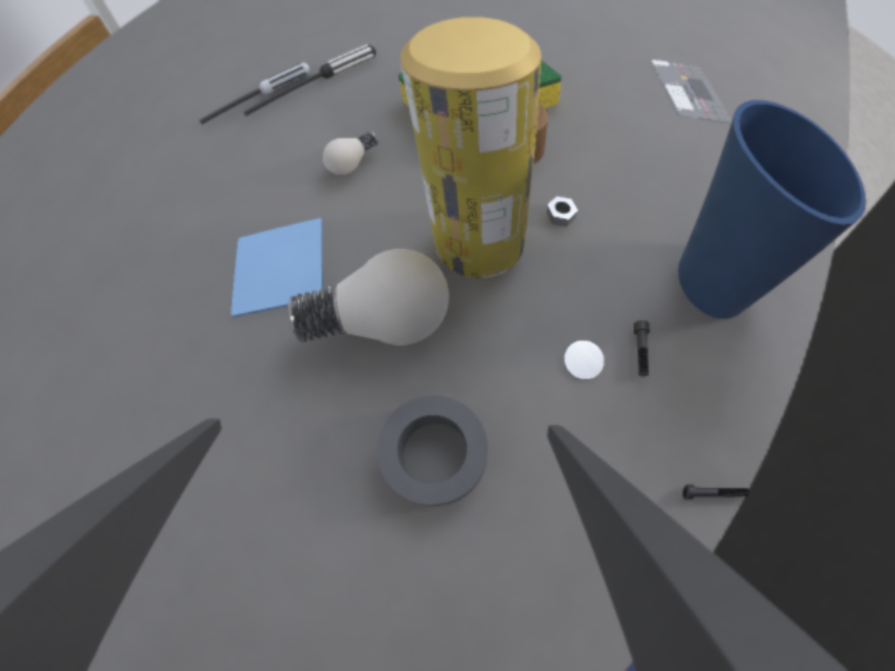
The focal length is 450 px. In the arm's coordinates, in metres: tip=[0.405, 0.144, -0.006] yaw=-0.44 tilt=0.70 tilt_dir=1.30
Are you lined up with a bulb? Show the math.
Bulb: at (376, 301)
Spot straight below the gripper: (416, 465)
Error right in the picture ~ -0.014 m
Error up in the picture ~ 0.069 m
Picture right, in the arm's axes = (cos(yaw), sin(yaw)) = (cos(-0.44), sin(-0.44)) = (0.905, -0.426)
Picture up, in the arm's axes = (-sin(yaw), cos(yaw)) = (0.426, 0.905)
Move = error right * picture right + error up * picture up = -0.014 * (0.905, -0.426) + 0.069 * (0.426, 0.905) = (0.017, 0.068) m
Goal = tip + move = (0.405, 0.144) + (0.017, 0.068) = (0.422, 0.212) m
Distance to move = sqrt(0.017**2 + 0.068**2) = 0.070 m
Lined up (within 0.02 m)? 0.070 >= 0.02, so no
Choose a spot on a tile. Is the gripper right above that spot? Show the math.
Tile: at (277, 267)
Spot straight below the gripper: (416, 465)
Error right in the picture ~ -0.089 m
Error up in the picture ~ 0.121 m
Picture right, in the arm's axes = (cos(yaw), sin(yaw)) = (cos(-0.44), sin(-0.44)) = (0.905, -0.426)
Picture up, in the arm's axes = (-sin(yaw), cos(yaw)) = (0.426, 0.905)
Move = error right * picture right + error up * picture up = -0.089 * (0.905, -0.426) + 0.121 * (0.426, 0.905) = (-0.029, 0.147) m
Goal = tip + move = (0.405, 0.144) + (-0.029, 0.147) = (0.376, 0.291) m
Distance to move = sqrt((-0.029)**2 + 0.147**2) = 0.150 m
Lined up (within 0.02 m)? 0.150 >= 0.02, so no
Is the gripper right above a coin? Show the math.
Coin: at (583, 359)
Spot straight below the gripper: (416, 465)
Error right in the picture ~ 0.088 m
Error up in the picture ~ 0.051 m
Picture right, in the arm's axes = (cos(yaw), sin(yaw)) = (cos(-0.44), sin(-0.44)) = (0.905, -0.426)
Picture up, in the arm's axes = (-sin(yaw), cos(yaw)) = (0.426, 0.905)
Move = error right * picture right + error up * picture up = 0.088 * (0.905, -0.426) + 0.051 * (0.426, 0.905) = (0.101, 0.009) m
Goal = tip + move = (0.405, 0.144) + (0.101, 0.009) = (0.506, 0.153) m
Distance to move = sqrt(0.101**2 + 0.009**2) = 0.101 m
Lined up (within 0.02 m)? 0.101 >= 0.02, so no
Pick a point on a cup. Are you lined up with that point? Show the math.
Cup: at (761, 215)
Spot straight below the gripper: (416, 465)
Error right in the picture ~ 0.155 m
Error up in the picture ~ 0.075 m
Picture right, in the arm's axes = (cos(yaw), sin(yaw)) = (cos(-0.44), sin(-0.44)) = (0.905, -0.426)
Picture up, in the arm's axes = (-sin(yaw), cos(yaw)) = (0.426, 0.905)
Move = error right * picture right + error up * picture up = 0.155 * (0.905, -0.426) + 0.075 * (0.426, 0.905) = (0.172, 0.002) m
Goal = tip + move = (0.405, 0.144) + (0.172, 0.002) = (0.577, 0.146) m
Distance to move = sqrt(0.172**2 + 0.002**2) = 0.172 m
Lined up (within 0.02 m)? 0.172 >= 0.02, so no
